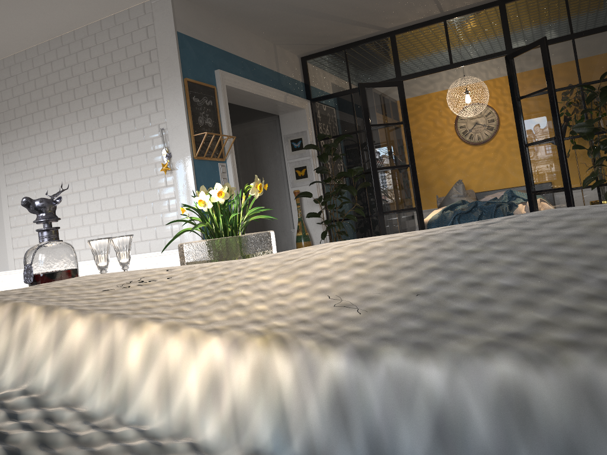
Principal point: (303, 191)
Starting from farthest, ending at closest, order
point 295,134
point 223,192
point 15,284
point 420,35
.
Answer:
point 295,134
point 420,35
point 15,284
point 223,192

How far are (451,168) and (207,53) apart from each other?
5.32m

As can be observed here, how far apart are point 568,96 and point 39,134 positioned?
5918 mm

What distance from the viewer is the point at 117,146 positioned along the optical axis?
17.1ft

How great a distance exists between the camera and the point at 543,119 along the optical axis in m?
5.84

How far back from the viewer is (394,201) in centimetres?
660

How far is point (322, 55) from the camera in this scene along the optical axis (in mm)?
7302

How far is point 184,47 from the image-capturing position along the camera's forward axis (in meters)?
5.00

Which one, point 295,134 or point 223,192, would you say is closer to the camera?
point 223,192

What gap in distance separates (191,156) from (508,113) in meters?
6.00

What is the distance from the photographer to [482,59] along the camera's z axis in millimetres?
6373

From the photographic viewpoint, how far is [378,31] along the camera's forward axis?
6.82m

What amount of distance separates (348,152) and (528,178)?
90.3 inches

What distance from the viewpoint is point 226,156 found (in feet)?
17.3

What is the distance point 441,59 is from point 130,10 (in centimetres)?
373

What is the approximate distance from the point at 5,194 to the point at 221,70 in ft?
9.53

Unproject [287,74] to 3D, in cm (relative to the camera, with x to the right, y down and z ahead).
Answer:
(-22, -155, 696)

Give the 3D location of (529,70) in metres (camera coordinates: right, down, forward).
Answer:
(2.56, -1.37, 5.95)

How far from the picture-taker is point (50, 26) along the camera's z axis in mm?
5311

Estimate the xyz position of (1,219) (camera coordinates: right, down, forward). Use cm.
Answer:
(-348, 32, 604)

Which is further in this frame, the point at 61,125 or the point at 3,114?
the point at 3,114

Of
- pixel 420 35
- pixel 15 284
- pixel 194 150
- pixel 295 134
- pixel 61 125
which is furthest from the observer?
pixel 295 134

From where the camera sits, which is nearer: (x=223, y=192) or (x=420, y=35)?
(x=223, y=192)
